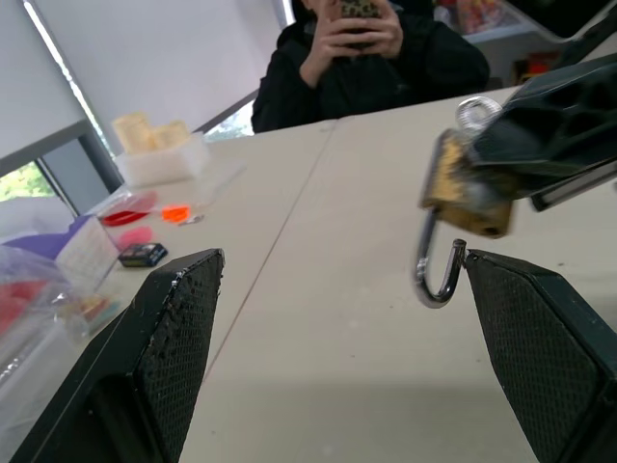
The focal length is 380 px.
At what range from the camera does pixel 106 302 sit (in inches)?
11.76

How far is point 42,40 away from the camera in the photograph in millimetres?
756

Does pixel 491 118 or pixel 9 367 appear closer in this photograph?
pixel 491 118

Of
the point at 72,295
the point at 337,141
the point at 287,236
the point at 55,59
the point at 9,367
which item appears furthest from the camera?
the point at 55,59

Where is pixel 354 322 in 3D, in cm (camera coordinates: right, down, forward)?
(3.1, 6.0, 25.6)

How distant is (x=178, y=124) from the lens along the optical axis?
1.944 ft

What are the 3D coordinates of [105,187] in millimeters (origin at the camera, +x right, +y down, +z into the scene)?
(-482, -108, 897)

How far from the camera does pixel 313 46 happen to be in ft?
2.431

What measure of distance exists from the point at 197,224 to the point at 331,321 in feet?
0.801

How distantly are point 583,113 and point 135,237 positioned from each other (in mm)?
436

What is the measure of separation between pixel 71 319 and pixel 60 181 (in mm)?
676

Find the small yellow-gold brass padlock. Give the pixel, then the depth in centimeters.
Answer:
(466,188), 9.4 centimeters

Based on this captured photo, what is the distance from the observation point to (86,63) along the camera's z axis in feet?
2.730

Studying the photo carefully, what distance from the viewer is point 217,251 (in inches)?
3.93

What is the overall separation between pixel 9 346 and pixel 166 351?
0.782 feet

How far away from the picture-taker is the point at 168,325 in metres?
0.066

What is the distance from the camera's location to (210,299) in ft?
0.303

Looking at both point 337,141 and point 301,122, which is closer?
point 337,141
